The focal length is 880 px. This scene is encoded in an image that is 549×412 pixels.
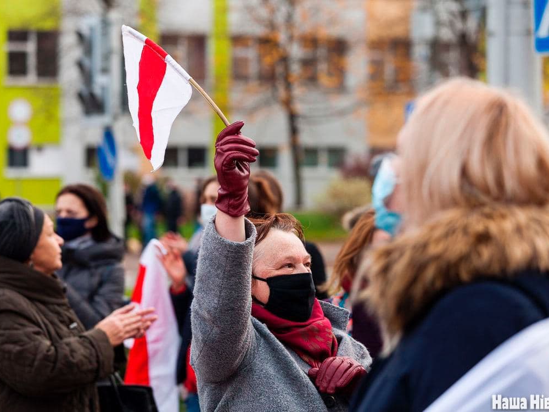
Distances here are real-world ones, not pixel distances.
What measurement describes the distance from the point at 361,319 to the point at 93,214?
211 cm

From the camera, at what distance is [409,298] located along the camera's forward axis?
172 cm

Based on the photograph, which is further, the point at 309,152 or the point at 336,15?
the point at 309,152

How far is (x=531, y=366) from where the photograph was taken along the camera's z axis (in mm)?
1660

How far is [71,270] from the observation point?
16.7 feet

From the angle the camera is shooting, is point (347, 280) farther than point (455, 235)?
Yes

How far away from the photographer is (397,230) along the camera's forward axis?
2012 mm

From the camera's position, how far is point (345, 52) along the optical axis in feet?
102

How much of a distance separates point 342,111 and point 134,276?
1606 cm

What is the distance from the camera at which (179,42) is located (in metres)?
34.5

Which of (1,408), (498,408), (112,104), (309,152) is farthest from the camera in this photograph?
(309,152)

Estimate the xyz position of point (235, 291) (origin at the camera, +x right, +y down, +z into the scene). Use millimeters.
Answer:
(-107, 234, 2387)

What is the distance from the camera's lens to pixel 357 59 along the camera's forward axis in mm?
29576

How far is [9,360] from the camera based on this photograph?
349cm

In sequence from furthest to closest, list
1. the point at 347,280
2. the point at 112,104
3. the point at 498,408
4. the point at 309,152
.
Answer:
1. the point at 309,152
2. the point at 112,104
3. the point at 347,280
4. the point at 498,408

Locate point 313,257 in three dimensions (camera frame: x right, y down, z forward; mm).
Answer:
(212, 284, 4805)

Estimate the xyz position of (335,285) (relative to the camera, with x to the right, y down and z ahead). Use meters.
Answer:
(0.30, 0.39, 4.33)

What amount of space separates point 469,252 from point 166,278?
11.5ft

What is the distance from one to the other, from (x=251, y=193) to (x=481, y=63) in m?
13.9

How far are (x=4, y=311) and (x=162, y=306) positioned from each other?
59.4 inches

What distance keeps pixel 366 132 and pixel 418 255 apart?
3493 centimetres

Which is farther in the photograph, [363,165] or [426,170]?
[363,165]

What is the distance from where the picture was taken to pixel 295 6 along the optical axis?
26937 millimetres
